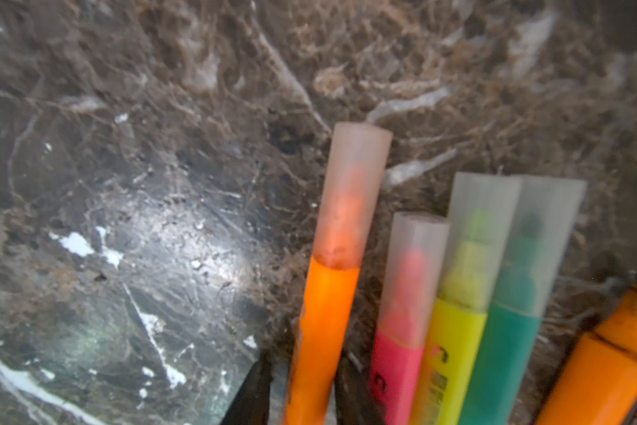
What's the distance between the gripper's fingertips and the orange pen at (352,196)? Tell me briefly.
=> The orange pen at (352,196) sits 6.5 centimetres from the gripper's fingertips.
